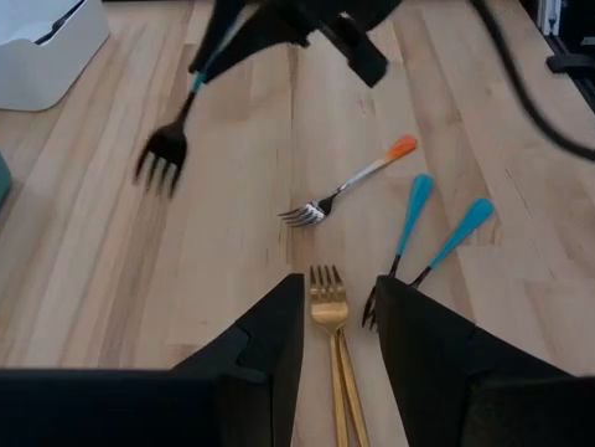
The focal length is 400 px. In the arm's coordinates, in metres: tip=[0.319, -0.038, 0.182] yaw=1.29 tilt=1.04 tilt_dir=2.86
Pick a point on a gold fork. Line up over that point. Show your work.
Gold fork: pixel (329, 302)
Going straight down, the gripper lands at: (325, 444)
Gap right in the picture ≈ 0.005 m
Gap up in the picture ≈ 0.089 m
Picture right, in the arm's axes = (cos(yaw), sin(yaw)) = (cos(1.29), sin(1.29)) = (0.277, 0.961)
Picture up, in the arm's axes = (-sin(yaw), cos(yaw)) = (-0.961, 0.277)
Move = gap right × picture right + gap up × picture up = 0.005 × (0.277, 0.961) + 0.089 × (-0.961, 0.277) = (-0.084, 0.029) m
Goal = tip + move = (0.319, -0.038) + (-0.084, 0.029) = (0.235, -0.009) m
Length of the move = √((-0.084)² + 0.029²) = 0.089 m
Lined up already (within 0.02 m)? 0.089 ≥ 0.02, so no
